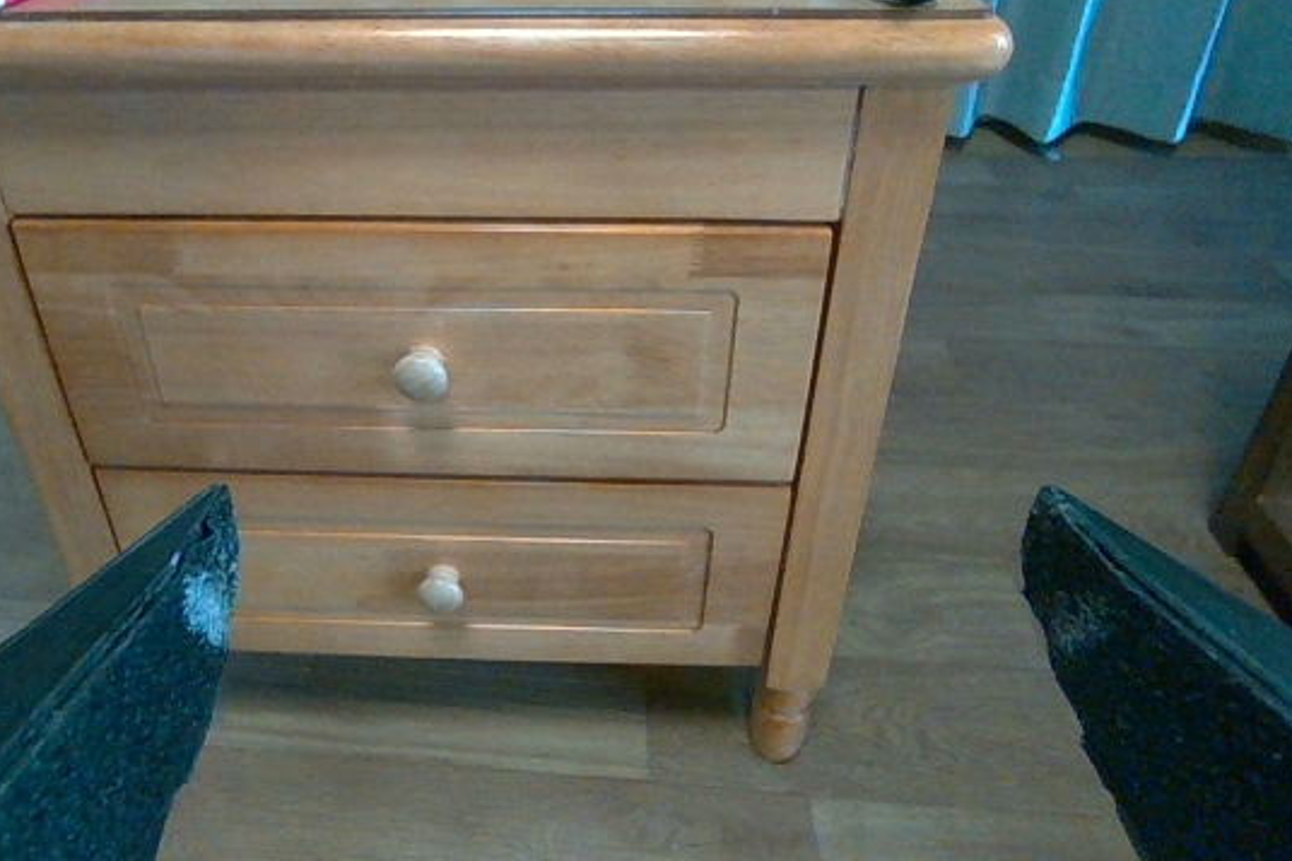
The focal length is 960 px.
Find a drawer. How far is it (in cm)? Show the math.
Location: (596, 353)
Endpoints: (49, 342), (813, 355)
Apparent span = sqrt((813 - 49)^2 + (355 - 342)^2) = 764 px
True span ≈ 37.0 cm
Distance from the camera = focal length * true span / apparent span = 960 * 37.0 / 764 = 46.5 cm
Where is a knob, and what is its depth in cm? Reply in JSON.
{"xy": [420, 377], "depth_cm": 45.0}
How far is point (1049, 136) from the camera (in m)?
1.48
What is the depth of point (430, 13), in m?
0.38
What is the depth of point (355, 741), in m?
0.65
